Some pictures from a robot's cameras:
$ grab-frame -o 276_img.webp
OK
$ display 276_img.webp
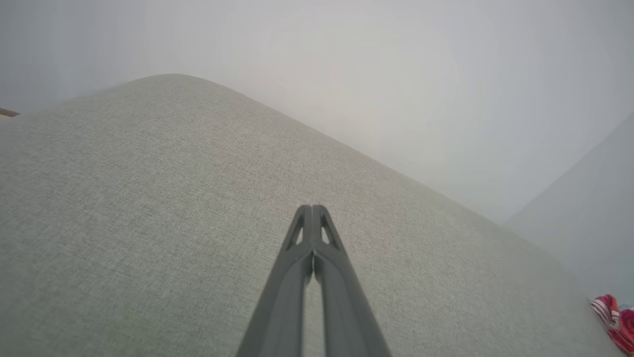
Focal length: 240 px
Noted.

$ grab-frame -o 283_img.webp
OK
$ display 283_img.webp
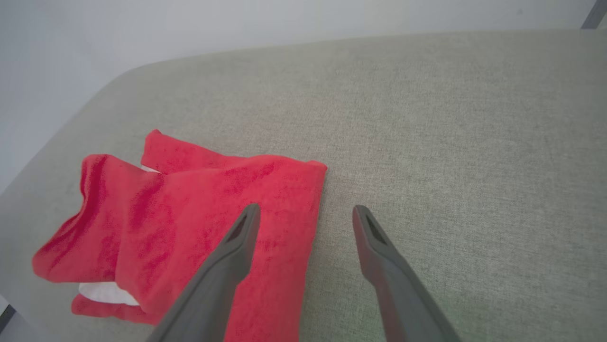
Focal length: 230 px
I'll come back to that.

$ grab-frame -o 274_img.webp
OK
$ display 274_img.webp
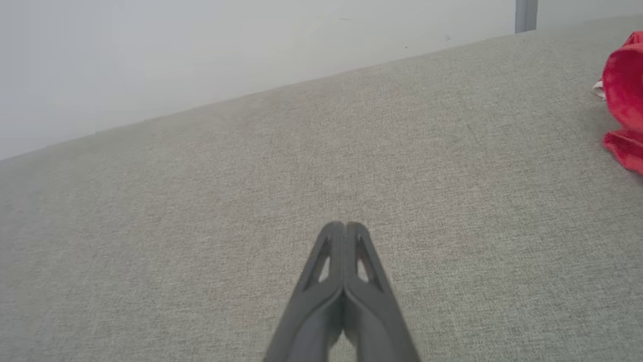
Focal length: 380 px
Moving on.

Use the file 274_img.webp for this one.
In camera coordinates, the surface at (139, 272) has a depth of 0.250 meters.
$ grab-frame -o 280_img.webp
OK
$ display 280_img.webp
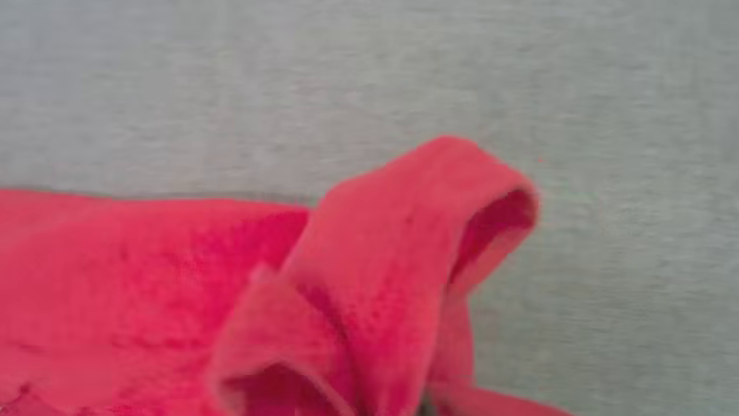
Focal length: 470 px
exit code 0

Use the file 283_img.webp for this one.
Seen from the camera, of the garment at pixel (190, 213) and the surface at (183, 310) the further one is the garment at pixel (190, 213).
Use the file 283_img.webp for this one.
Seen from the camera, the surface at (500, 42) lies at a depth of 0.256 meters.
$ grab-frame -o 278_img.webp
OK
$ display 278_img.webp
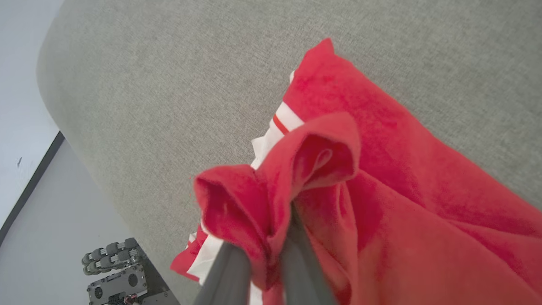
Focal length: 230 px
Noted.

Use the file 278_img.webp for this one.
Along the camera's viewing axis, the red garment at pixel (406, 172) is 0.116 meters out.
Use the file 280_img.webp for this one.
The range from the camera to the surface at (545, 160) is 0.173 meters.
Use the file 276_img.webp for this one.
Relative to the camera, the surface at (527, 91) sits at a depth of 0.536 meters.
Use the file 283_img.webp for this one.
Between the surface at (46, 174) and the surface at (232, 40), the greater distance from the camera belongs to the surface at (232, 40).
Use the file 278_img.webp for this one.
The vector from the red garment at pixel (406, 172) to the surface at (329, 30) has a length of 0.110 meters.
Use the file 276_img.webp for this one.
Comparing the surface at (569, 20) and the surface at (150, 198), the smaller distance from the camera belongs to the surface at (150, 198).
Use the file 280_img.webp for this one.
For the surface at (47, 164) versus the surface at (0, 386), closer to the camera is the surface at (0, 386).
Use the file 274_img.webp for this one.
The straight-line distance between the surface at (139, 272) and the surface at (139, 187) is 0.106 meters.
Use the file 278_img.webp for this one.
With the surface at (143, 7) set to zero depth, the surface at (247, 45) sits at -0.054 meters.
